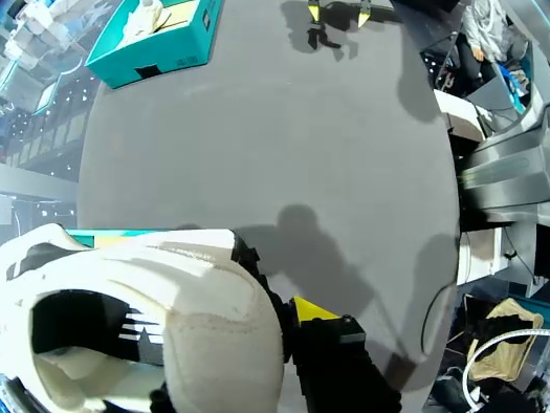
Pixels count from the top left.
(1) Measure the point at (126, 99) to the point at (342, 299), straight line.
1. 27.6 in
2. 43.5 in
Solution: 1.
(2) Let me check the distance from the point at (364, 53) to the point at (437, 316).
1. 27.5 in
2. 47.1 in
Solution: 1.
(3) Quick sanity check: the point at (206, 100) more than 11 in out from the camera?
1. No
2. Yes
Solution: 2.
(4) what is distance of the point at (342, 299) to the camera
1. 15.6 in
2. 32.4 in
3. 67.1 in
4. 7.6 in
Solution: 1.
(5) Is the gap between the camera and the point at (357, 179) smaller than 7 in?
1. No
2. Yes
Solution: 1.
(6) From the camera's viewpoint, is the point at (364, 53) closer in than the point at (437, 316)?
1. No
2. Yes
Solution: 1.
